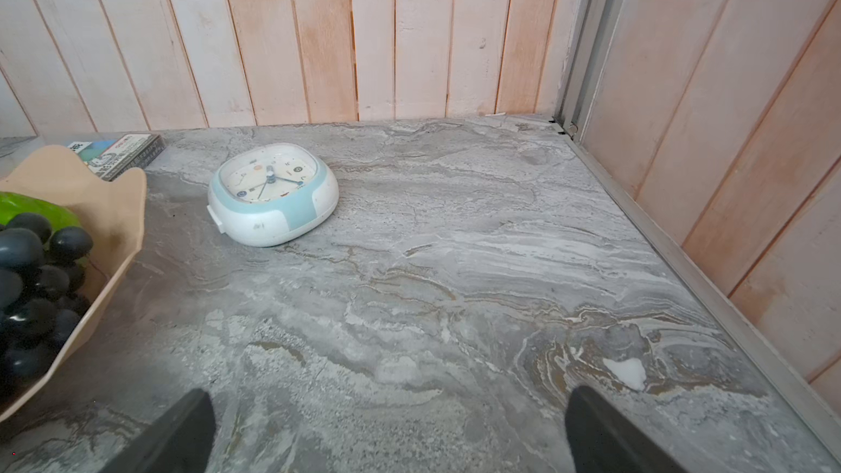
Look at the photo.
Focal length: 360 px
How far does the white clock sit from the gripper fingertips?
A: 28.7 in
B: 19.2 in
C: 12.9 in
D: 8.7 in
D
